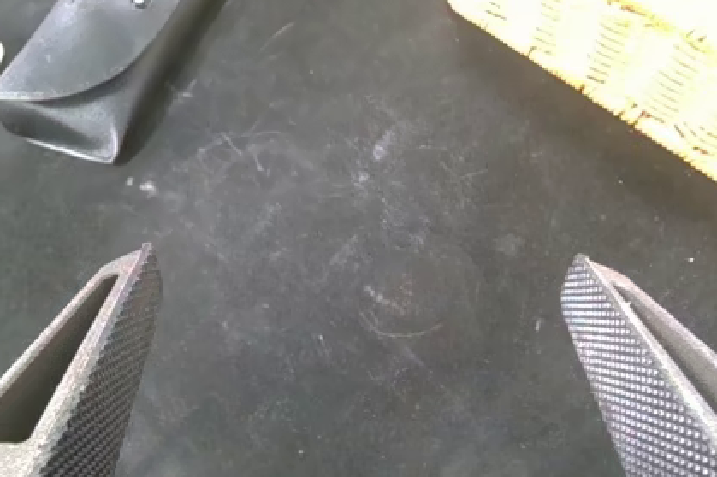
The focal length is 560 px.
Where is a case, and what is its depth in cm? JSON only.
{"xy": [93, 72], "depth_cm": 30.0}
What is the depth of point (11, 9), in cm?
35.7
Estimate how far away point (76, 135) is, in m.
0.305
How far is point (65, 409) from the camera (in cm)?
9.1
